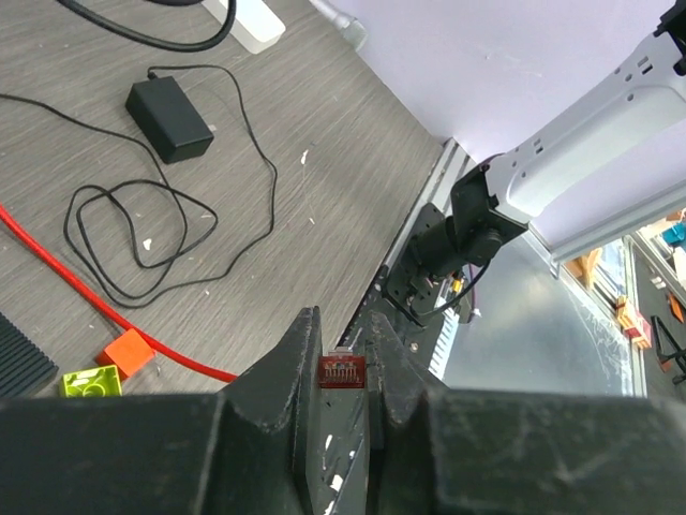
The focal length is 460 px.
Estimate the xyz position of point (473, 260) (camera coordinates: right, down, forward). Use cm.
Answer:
(14.8, 0.3, 52.4)

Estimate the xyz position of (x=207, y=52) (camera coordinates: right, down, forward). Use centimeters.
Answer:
(-15.5, -23.5, 53.0)

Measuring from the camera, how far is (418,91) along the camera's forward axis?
2.587 feet

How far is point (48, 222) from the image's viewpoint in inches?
13.52

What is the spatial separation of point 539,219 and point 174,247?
68.1 centimetres

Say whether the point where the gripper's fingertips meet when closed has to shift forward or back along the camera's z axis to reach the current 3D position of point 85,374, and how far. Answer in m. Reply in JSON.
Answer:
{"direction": "forward", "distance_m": 0.149}

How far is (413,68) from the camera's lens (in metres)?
0.769

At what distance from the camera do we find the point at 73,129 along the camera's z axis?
387mm

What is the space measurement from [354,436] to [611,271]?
856mm

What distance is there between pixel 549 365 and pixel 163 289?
57.3 cm

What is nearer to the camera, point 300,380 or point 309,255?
point 300,380

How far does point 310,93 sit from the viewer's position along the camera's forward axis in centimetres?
61.8

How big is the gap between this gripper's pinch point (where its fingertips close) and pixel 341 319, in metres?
0.333

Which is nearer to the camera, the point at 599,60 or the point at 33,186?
the point at 33,186

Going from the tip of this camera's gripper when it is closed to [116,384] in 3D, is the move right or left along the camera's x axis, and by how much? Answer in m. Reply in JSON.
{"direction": "left", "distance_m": 0.148}

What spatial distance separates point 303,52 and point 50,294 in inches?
18.86

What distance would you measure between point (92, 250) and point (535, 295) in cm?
65.4

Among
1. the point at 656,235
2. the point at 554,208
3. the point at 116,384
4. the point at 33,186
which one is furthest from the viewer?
the point at 656,235

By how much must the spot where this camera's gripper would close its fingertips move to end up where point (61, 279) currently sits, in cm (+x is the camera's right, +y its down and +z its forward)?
(-20.1, -0.3, 18.2)

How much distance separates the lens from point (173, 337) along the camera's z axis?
1.193 feet

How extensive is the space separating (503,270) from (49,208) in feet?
1.999

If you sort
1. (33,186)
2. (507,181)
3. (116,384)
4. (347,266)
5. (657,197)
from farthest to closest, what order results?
(657,197) > (347,266) > (507,181) > (33,186) > (116,384)

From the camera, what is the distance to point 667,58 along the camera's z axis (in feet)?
1.156

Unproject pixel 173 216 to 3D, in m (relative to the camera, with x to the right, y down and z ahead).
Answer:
(-0.150, -0.036, 0.411)

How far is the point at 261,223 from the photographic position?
0.469 metres

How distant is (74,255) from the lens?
1.129 ft
